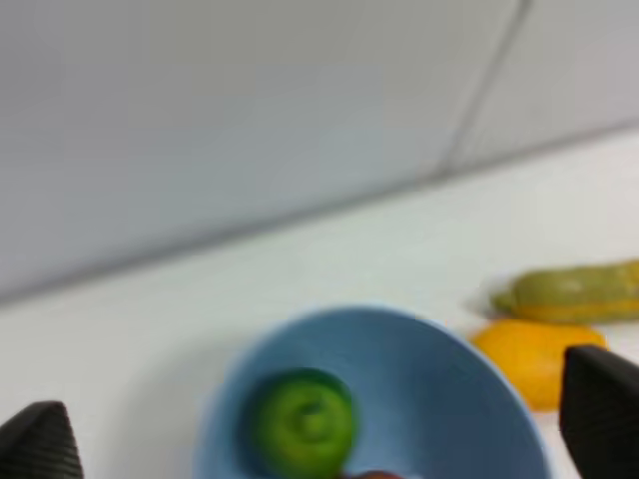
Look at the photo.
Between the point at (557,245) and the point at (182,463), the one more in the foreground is the point at (182,463).
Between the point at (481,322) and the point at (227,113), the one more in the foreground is the point at (227,113).
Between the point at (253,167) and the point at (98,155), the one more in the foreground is the point at (98,155).
